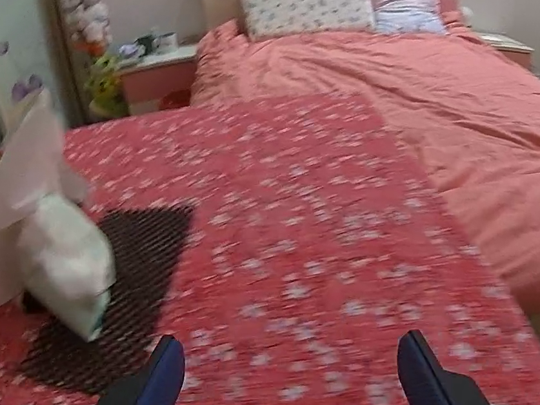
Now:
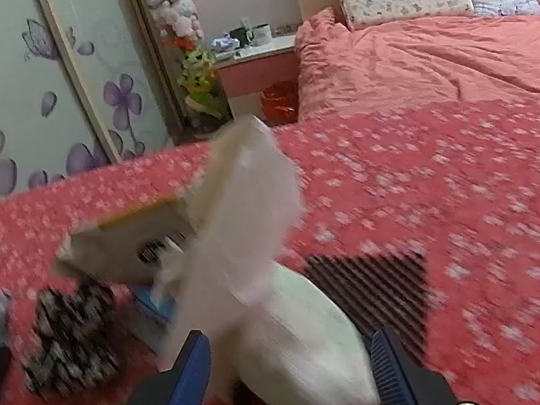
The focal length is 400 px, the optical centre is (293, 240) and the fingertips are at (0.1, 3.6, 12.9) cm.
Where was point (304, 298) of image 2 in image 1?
[69, 219]
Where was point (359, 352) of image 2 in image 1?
[104, 261]
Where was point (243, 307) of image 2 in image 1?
[16, 216]
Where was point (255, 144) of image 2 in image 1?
[37, 107]
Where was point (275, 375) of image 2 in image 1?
[35, 269]
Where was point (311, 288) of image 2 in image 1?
[76, 215]
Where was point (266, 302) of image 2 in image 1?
[34, 214]
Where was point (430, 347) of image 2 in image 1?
[175, 274]
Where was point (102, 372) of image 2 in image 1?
out of view
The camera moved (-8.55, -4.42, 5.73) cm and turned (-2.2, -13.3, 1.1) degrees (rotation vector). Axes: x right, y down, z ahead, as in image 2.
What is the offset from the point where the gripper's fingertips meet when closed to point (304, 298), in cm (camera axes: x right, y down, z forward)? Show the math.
In image 1: (69, 219)
Lens distortion: too large to triangulate
Estimated depth ~ 16.8 cm
Right of the camera = (x - centre x) * depth / focal length = (304 - 293) * 16.8 / 400 = 0.5 cm
Down from the camera = (y - centre y) * depth / focal length = (298 - 240) * 16.8 / 400 = 2.4 cm
Offset = (right, down, depth) - fingertips = (0.5, 2.4, 16.8) - (0.1, 3.6, 12.9) = (0.4, -1.2, 3.9) cm
Between the fingers? no
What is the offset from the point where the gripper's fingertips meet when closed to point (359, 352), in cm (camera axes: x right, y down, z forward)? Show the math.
In image 1: (104, 261)
Lens distortion: too large to triangulate
Estimated depth ~ 16.8 cm
Right of the camera ~ 2.9 cm
Down from the camera ~ 4.9 cm
Offset = (right, down, depth) - fingertips = (2.9, 4.9, 16.8) - (0.1, 3.6, 12.9) = (2.8, 1.3, 3.9) cm
Between the fingers? no
